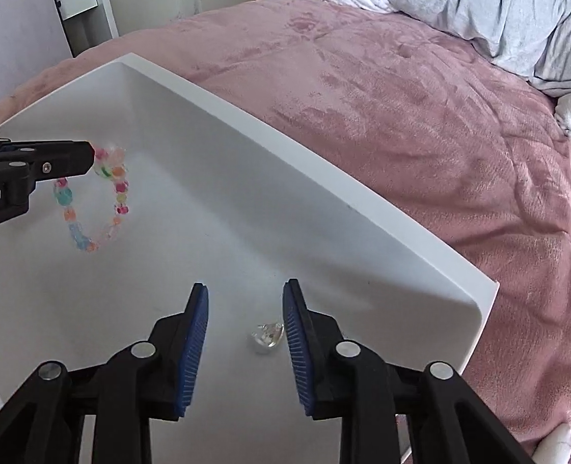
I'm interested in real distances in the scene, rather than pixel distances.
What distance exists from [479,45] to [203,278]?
28.11 inches

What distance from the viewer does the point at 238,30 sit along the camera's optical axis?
41.7 centimetres

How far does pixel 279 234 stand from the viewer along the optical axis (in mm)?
182

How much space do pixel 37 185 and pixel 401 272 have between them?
0.899ft

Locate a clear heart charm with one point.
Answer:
(268,336)

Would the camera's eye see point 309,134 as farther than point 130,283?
Yes

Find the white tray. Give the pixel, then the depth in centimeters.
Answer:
[375, 223], 12.4 centimeters

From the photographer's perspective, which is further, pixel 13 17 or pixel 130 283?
pixel 13 17

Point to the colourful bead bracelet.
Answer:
(100, 197)

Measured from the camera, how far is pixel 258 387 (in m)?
0.17

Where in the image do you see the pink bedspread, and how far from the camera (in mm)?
[426, 136], 321 mm

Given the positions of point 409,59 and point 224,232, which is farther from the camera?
point 409,59

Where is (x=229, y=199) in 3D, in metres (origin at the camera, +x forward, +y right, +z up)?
(0.200, -0.036, 0.021)

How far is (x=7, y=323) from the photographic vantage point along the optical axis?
16.0 cm

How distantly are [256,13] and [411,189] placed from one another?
1.453ft

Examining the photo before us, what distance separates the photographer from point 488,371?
6.57 inches

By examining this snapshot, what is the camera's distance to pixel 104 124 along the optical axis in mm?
221

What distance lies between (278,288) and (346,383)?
0.453ft

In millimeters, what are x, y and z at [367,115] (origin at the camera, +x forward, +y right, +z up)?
(333, 97, 131)

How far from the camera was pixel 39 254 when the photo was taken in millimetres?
200

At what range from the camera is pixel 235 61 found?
0.37 metres
